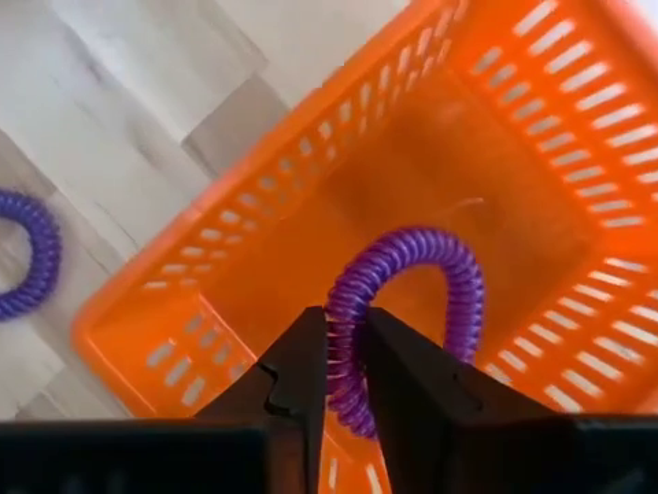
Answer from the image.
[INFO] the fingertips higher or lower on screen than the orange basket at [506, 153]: Lower
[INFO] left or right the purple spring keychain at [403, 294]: Right
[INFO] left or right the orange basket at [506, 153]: Right
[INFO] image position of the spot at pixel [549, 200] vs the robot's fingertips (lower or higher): Higher
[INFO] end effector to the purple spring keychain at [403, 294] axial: 2 in
